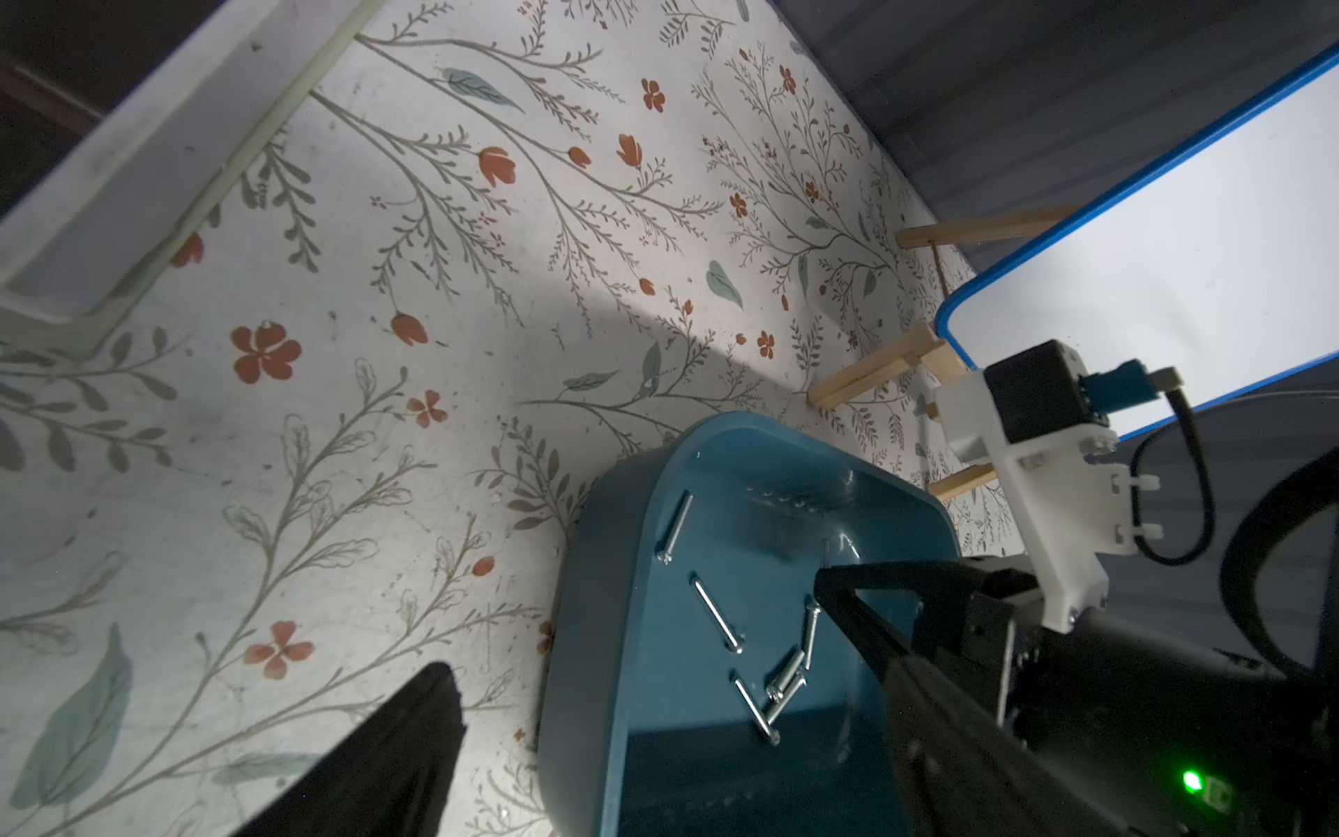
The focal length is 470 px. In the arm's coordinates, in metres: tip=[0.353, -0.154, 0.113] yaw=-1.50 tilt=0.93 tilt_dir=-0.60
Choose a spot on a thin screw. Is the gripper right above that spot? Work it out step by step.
Thin screw: at (732, 637)
Where the gripper would land: (496, 617)
Gap right in the image ≈ 0.113 m
Gap up in the image ≈ -0.020 m
Image right, in the arm's axes = (cos(yaw), sin(yaw)) = (cos(-1.50), sin(-1.50)) = (0.071, -0.997)
Image up, in the arm's axes = (-sin(yaw), cos(yaw)) = (0.997, 0.071)
Move = gap right × image right + gap up × image up = 0.113 × (0.071, -0.997) + (-0.020) × (0.997, 0.071) = (-0.012, -0.114) m
Target = tip + move = (0.353, -0.154) + (-0.012, -0.114) = (0.341, -0.268) m
Length of the move = √((-0.012)² + (-0.114)²) = 0.115 m
Lined up (within 0.02 m)? 0.115 ≥ 0.02, so no
